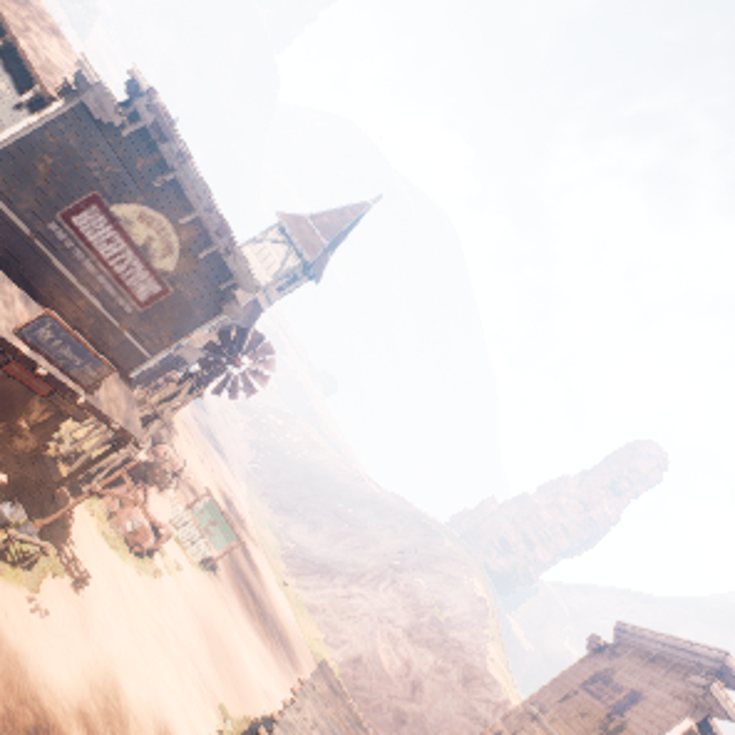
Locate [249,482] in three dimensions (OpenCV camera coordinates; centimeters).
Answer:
(-1205, 1098, 7980)

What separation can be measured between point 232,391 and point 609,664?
14840 mm

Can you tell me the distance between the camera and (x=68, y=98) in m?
14.7

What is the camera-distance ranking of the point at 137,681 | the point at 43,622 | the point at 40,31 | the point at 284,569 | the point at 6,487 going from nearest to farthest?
the point at 40,31
the point at 43,622
the point at 6,487
the point at 137,681
the point at 284,569

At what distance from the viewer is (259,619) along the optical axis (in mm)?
45371

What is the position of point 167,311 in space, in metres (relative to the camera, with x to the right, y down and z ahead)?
(-5.76, -1.68, 22.22)

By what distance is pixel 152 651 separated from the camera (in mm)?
25842

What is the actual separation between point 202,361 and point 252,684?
612 inches

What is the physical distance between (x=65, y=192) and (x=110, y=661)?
13.0 metres

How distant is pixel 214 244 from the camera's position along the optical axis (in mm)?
20920

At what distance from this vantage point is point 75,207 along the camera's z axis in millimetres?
17037

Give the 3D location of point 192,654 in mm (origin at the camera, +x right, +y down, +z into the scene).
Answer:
(-6487, 10185, 29729)

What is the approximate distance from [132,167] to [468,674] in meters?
54.3

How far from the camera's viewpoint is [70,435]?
100ft

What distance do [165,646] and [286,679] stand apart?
17.2 metres

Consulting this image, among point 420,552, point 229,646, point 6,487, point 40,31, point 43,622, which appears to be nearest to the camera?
point 40,31

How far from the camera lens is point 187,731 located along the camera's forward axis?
81.3ft

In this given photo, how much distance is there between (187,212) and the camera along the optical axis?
19.3m

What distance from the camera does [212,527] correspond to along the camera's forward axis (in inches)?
1543

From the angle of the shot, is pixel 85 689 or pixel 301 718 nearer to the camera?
pixel 85 689

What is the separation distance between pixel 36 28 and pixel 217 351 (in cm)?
1346

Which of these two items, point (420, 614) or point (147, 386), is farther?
point (420, 614)
